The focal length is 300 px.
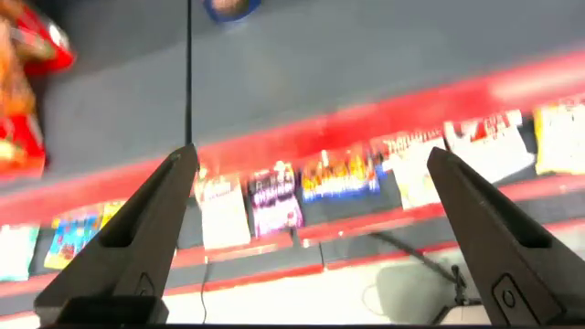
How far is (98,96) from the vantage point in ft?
1.133

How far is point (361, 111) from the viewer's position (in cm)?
25.5

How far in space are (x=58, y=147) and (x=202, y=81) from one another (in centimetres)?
17.9

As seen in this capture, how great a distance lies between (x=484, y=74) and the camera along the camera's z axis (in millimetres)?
237

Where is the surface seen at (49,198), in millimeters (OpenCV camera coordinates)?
(-263, 29, 323)

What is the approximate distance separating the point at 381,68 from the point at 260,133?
122 millimetres

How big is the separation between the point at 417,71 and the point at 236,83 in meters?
0.167

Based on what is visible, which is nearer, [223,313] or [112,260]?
[112,260]

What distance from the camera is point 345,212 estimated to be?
2.078 ft

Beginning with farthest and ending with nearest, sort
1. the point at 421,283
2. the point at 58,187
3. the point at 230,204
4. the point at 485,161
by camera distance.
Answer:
the point at 421,283 > the point at 230,204 > the point at 485,161 > the point at 58,187

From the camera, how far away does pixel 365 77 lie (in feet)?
0.854

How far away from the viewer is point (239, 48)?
12.38 inches

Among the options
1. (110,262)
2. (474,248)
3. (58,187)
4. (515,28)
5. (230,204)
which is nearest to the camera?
(110,262)

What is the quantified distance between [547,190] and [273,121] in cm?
61.6

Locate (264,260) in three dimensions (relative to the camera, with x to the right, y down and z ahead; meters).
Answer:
(-0.096, 0.311, 1.040)

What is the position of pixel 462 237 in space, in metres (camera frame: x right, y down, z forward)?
(0.057, 0.022, 0.100)

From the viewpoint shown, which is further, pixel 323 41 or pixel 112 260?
pixel 323 41

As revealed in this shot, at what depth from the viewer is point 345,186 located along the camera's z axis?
2.050 feet

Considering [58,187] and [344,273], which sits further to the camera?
[344,273]

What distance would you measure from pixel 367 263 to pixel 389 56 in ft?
2.944

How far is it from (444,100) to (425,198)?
1.311 ft

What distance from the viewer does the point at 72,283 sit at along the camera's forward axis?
6.6 cm

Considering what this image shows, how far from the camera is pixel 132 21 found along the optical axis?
38.7 centimetres
